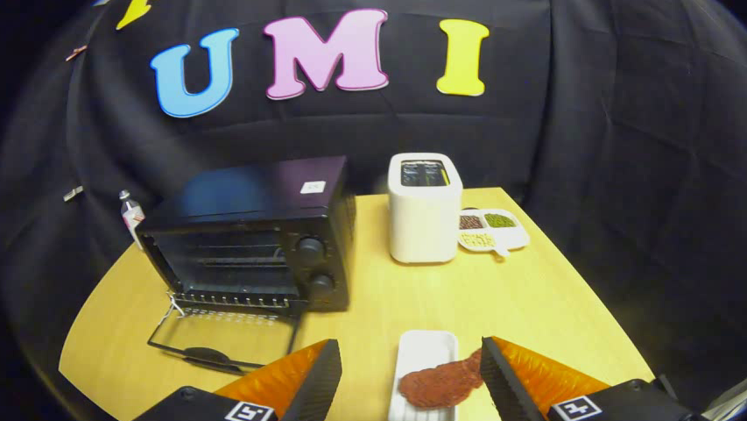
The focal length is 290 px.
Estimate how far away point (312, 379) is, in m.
0.095
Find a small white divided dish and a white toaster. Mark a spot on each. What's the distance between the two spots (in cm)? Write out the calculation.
Small white divided dish: at (427, 346), depth ≈ 32.7 cm
White toaster: at (423, 180), depth ≈ 48.5 cm
Offset in the image plane ≈ 26.2 cm
Depth offset = 48.5 − 32.7 = 15.8 cm
Straight-line distance = √(offset in the image plane² + depth offset²) = √(26.2² + 15.8²) = 30.6 cm
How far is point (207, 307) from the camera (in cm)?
38.5
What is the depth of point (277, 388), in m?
0.085
